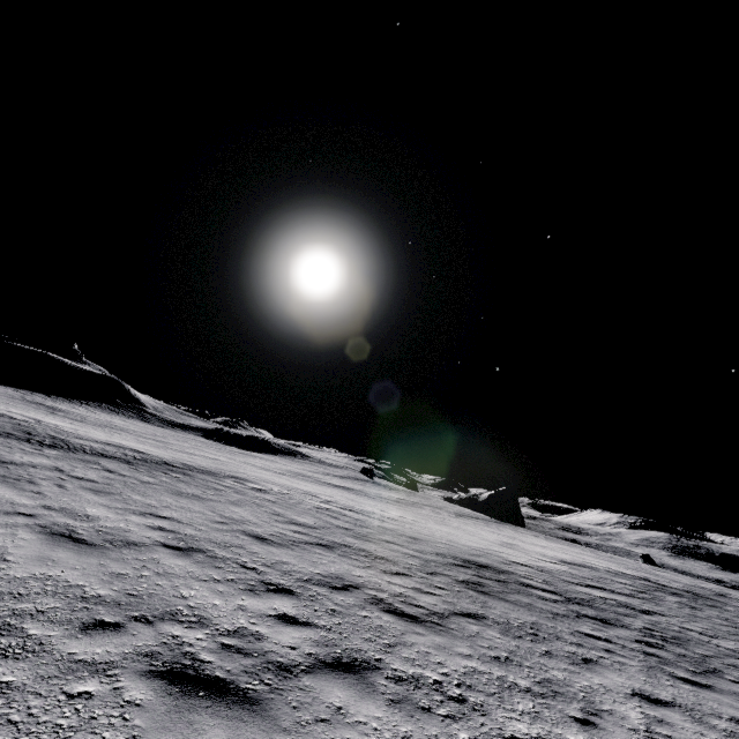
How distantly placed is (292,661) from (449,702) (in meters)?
1.87

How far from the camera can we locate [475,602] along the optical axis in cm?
862

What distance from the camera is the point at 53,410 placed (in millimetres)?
31281

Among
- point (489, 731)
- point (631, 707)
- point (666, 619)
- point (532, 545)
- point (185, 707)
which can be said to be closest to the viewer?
point (185, 707)

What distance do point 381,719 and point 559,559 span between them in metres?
23.4

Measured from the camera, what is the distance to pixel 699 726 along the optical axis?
5.36 meters

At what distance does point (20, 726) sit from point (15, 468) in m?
9.53

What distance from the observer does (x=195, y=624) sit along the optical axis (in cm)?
451

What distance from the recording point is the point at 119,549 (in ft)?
20.1

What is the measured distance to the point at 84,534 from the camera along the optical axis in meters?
6.38

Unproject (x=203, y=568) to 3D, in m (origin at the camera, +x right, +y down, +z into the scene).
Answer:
(-2.81, 3.38, 6.27)

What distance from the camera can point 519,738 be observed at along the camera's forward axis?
12.9ft

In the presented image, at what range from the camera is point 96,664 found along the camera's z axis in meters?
3.38

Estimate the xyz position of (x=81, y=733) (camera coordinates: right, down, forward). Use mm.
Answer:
(-2070, 2617, 2654)

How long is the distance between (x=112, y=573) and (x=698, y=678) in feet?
36.4

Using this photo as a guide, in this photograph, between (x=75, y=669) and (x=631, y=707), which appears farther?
(x=631, y=707)

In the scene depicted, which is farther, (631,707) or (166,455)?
(166,455)

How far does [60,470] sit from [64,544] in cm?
626

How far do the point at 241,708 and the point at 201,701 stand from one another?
0.36 metres

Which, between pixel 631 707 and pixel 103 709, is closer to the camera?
pixel 103 709

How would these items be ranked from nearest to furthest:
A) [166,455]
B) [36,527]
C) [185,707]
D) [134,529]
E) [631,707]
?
[185,707], [631,707], [36,527], [134,529], [166,455]

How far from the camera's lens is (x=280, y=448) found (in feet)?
205

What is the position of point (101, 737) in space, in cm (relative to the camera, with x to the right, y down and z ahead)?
(-194, 266, 267)
